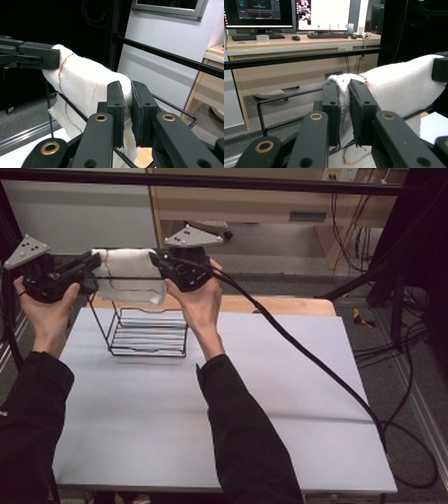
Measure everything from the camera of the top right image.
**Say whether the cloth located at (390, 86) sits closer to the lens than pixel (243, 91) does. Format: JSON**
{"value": true}

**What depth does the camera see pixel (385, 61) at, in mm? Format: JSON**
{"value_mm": 1513}

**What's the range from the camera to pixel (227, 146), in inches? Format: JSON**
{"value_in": 44.9}

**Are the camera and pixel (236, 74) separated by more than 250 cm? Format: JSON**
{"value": false}

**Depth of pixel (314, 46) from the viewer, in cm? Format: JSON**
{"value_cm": 134.2}

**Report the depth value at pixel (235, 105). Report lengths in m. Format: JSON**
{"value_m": 1.183}

